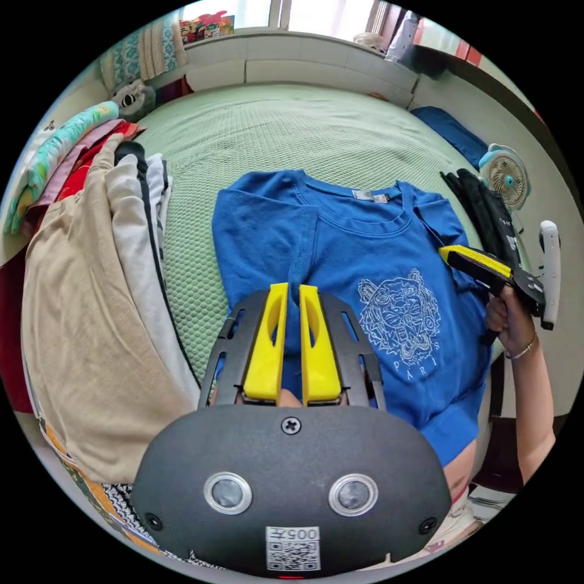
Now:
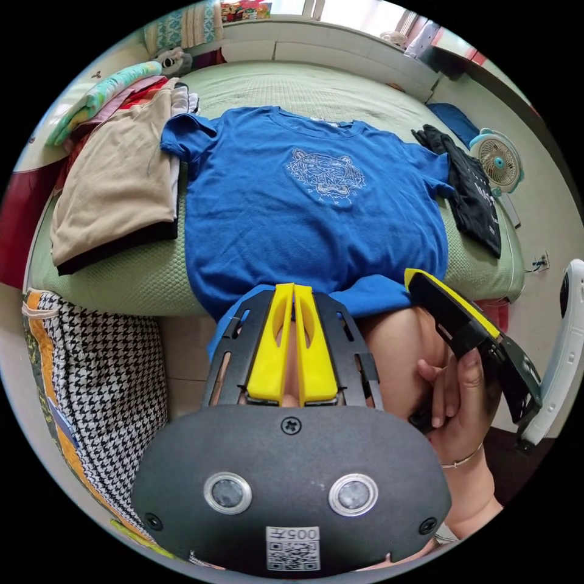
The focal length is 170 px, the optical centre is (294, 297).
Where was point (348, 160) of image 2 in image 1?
[419, 278]
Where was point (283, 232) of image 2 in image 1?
hidden
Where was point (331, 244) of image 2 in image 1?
[412, 418]
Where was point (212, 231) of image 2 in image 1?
hidden
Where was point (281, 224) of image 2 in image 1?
hidden
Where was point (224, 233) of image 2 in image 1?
hidden
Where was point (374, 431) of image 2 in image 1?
on the gripper
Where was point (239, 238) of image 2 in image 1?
hidden
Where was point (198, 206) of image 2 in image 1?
hidden
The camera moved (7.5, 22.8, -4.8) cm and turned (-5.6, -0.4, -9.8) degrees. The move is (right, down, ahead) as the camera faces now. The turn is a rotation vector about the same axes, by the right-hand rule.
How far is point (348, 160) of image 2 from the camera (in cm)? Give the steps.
In image 1: (419, 278)
Lens distortion: too large to triangulate
Depth by eye ≈ 23.7 cm
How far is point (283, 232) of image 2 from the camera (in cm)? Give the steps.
In image 1: hidden, so can't triangulate
Depth by eye ≈ 21.1 cm
